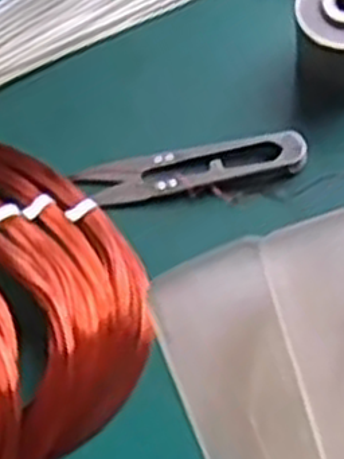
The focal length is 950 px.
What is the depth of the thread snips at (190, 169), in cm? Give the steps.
Endpoints: (87, 190), (307, 148)
Physical size ≈ 9.9 cm
Apparent size = √((307 − 87)² + (190 − 148)²) = 224 px
Depth = focal length × physical size / apparent size = 950 × 9.9 / 224 = 42.0 cm
